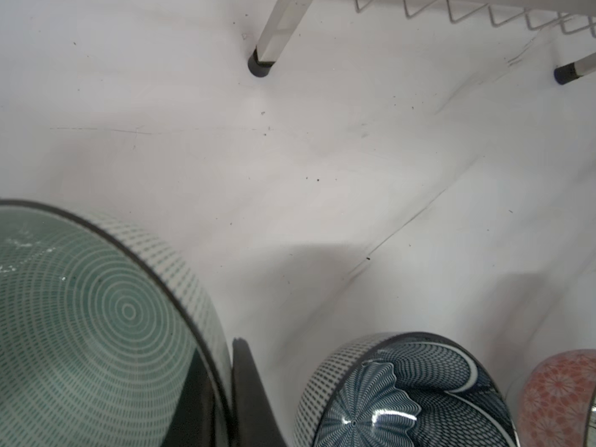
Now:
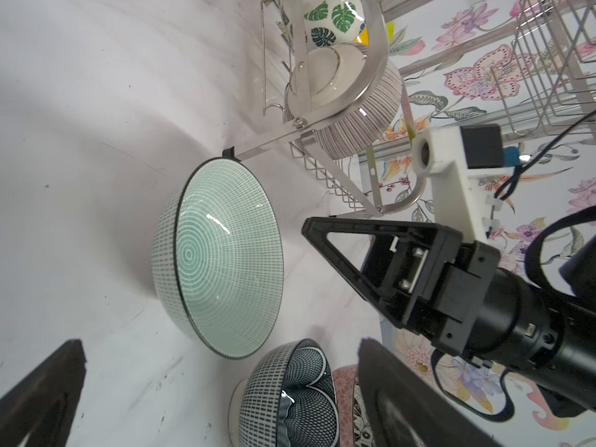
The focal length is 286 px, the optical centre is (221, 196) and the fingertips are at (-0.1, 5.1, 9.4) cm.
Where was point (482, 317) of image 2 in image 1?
out of view
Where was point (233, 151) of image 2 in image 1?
[257, 54]
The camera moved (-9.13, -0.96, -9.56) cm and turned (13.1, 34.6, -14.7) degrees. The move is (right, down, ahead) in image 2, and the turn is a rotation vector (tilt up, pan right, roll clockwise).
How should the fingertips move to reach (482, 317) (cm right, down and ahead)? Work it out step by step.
Match in image 1: out of view, so can't triangulate
Depth ≈ 18.3 cm
Right of the camera ≈ 16.8 cm
Down from the camera ≈ 7.3 cm
From the fingertips = (right, down, depth) - fingertips = (16.8, 7.3, 18.3) - (-0.1, 5.1, 9.4) = (16.9, 2.2, 8.9) cm
Between the fingers? no
